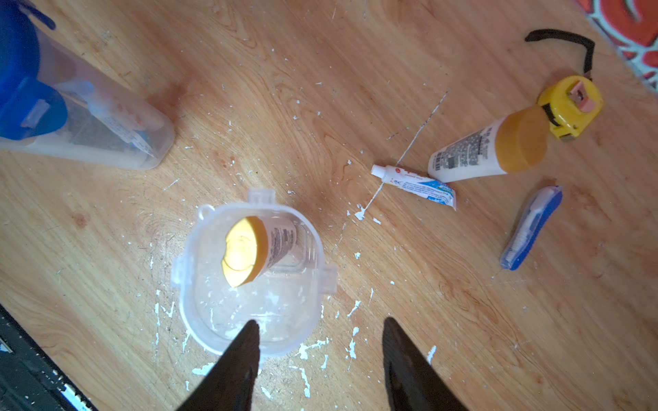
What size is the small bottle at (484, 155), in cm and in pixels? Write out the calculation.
True size ≈ 10.8 cm
Opposite edges: (432, 177), (548, 129)
Size in pixels = √((548 − 432)² + (177 − 129)²) = 126 px
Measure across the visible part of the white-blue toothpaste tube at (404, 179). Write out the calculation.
True size ≈ 9.6 cm
Opposite edges: (372, 167), (455, 198)
Size in pixels = √((455 − 372)² + (198 − 167)²) = 89 px
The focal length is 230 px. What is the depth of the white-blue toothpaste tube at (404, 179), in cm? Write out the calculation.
Distance from the camera = focal length × true size ÷ size in pixels = 230 × 9.6 ÷ 89 = 24.8 cm
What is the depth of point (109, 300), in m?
0.253
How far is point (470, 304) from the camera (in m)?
0.270
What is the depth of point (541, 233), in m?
0.277
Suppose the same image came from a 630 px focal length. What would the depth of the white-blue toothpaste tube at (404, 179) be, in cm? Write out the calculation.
Distance from the camera = focal length × true size ÷ size in pixels = 630 × 9.6 ÷ 89 = 68.0 cm
